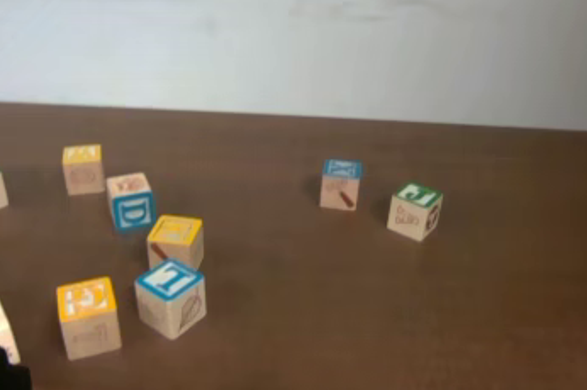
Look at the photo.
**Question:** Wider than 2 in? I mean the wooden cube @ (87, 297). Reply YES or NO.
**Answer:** NO

